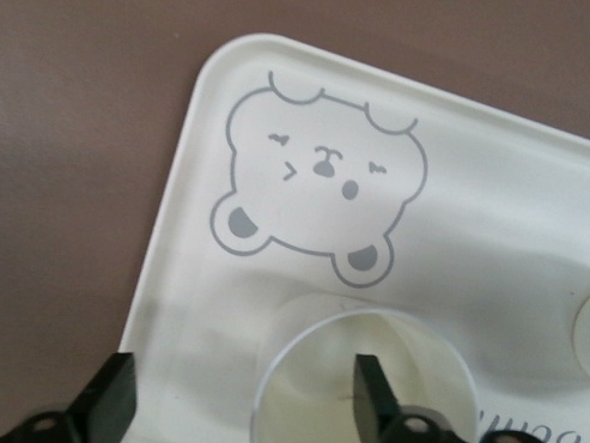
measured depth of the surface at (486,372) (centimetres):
24
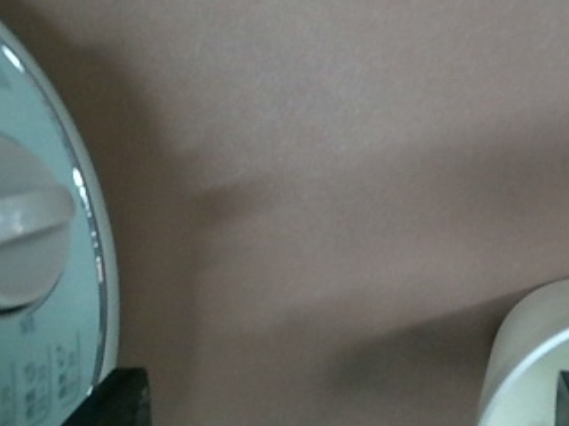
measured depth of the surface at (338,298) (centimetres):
24
